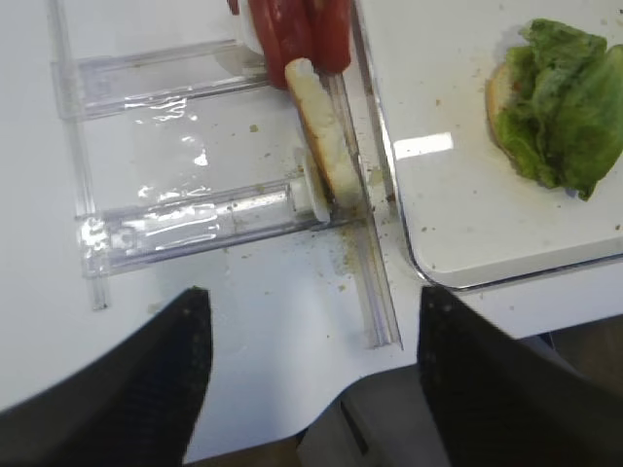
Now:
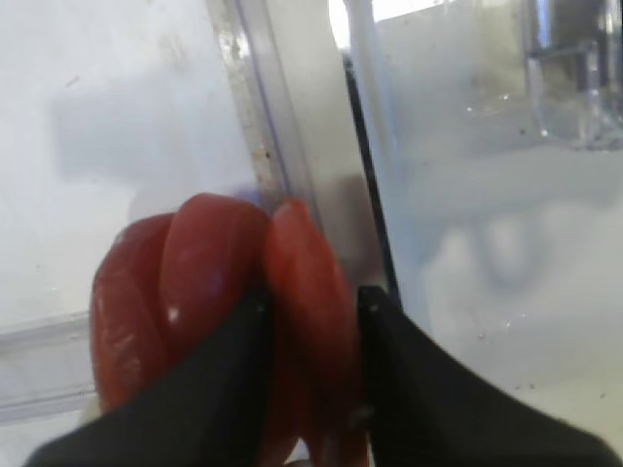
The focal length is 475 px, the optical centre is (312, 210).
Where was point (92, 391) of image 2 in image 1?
[190, 89]
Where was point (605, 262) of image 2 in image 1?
[444, 20]
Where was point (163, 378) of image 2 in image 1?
on the gripper
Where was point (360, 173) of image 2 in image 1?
out of view
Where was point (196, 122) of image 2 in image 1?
out of view
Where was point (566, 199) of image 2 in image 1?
out of view
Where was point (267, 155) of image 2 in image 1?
out of view
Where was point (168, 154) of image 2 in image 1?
out of view
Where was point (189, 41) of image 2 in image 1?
out of view
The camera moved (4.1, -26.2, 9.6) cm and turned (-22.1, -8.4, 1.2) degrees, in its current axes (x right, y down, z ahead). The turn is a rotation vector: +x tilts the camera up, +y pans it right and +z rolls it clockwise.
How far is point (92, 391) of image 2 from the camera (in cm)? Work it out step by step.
Match in image 1: (190, 89)
Lens distortion: small
With the camera's turn undone = (190, 89) rotated by (22.1, 8.4, -1.2) degrees = (241, -130)
Shift in y = -130 - 391 = -521 px
Pixels from centre = -130 - 210 = -340 px
Depth = (focal length * move down - pixels from centre * move ahead) / shift = (475 * (-26.2) - (-340) * 9.6) / (-521) = (-12445 - (-3264)) / (-521) = -9181 / (-521) = 17.6 cm
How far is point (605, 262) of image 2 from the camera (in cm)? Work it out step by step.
Match in image 1: (444, 20)
Lens distortion: small
With the camera's turn undone = (444, 20) rotated by (22.1, 8.4, -1.2) degrees = (570, -277)
Shift in y = -277 - 262 = -539 px
Pixels from centre = -277 - 210 = -487 px
Depth = (focal length * move down - pixels from centre * move ahead) / shift = (475 * (-26.2) - (-487) * 9.6) / (-539) = (-12445 - (-4675.2)) / (-539) = -7769.8 / (-539) = 14.4 cm
